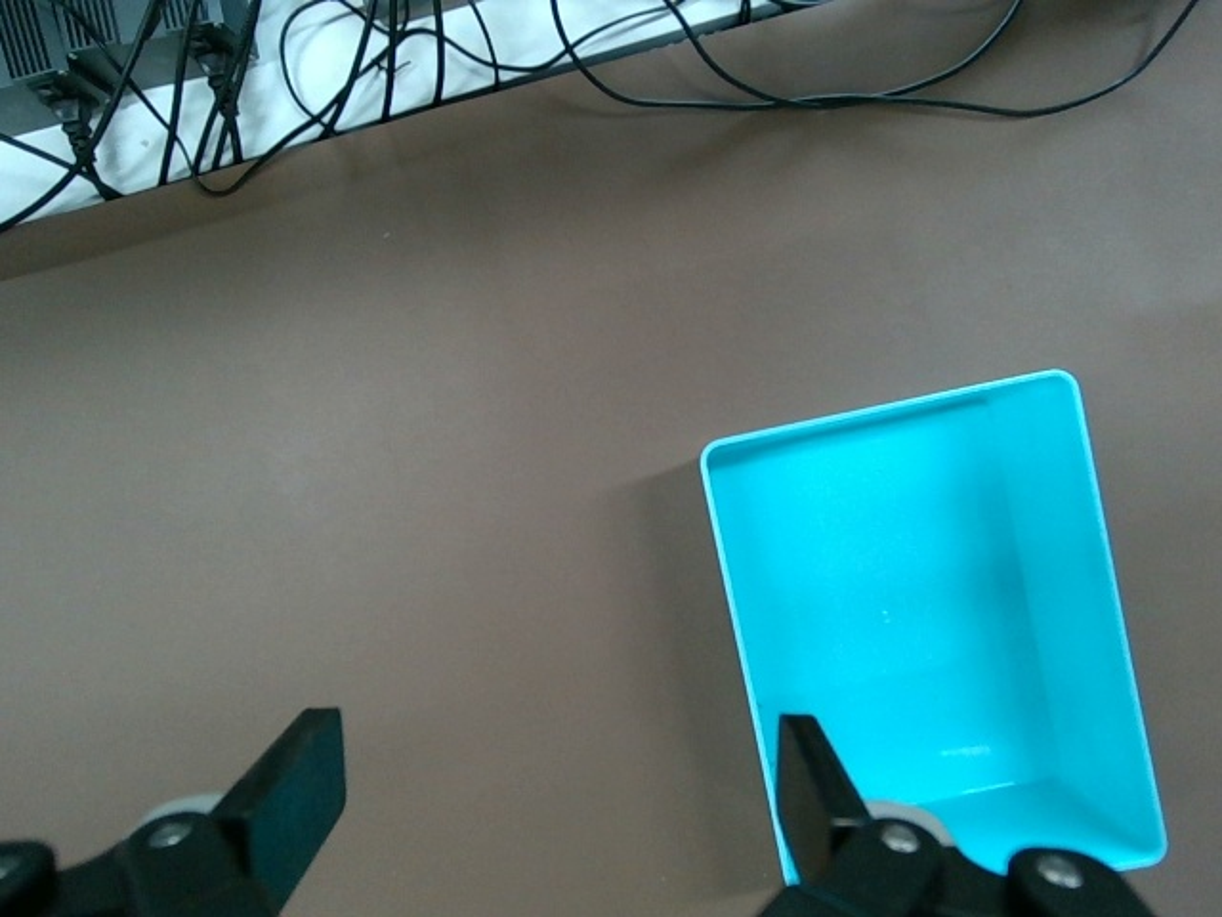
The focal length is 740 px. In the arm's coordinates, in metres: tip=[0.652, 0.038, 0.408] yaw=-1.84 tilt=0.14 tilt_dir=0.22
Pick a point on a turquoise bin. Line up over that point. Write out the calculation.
Turquoise bin: at (1098, 575)
Spot straight below the gripper: (631, 540)
Gap right in the image ≈ 0.301 m
Gap up in the image ≈ -0.017 m
Image right, in the arm's axes = (cos(yaw), sin(yaw)) = (cos(-1.84), sin(-1.84)) = (-0.266, -0.964)
Image up, in the arm's axes = (-sin(yaw), cos(yaw)) = (0.964, -0.266)
Move = gap right × image right + gap up × image up = 0.301 × (-0.266, -0.964) + (-0.017) × (0.964, -0.266) = (-0.096, -0.286) m
Target = tip + move = (0.652, 0.038) + (-0.096, -0.286) = (0.556, -0.248) m
Distance to move = √((-0.096)² + (-0.286)²) = 0.302 m
Lined up before the move (within 0.02 m)? 0.302 ≥ 0.02, so no
